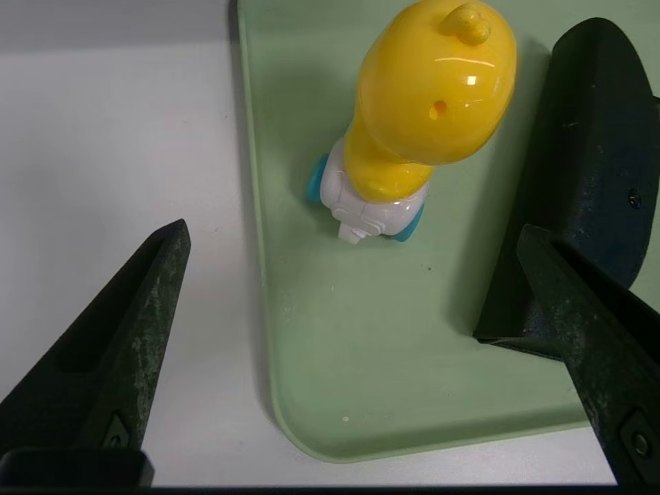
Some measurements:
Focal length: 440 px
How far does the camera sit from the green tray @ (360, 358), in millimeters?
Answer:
221 mm.
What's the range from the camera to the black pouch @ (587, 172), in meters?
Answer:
The depth is 0.210 m.
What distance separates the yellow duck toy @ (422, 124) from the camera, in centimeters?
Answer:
Roughly 13.5 cm from the viewpoint.
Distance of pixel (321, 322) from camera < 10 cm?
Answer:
no
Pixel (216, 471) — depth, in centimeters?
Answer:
20.6 cm.
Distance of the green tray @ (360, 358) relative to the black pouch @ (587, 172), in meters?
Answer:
It comes to 0.139 m.
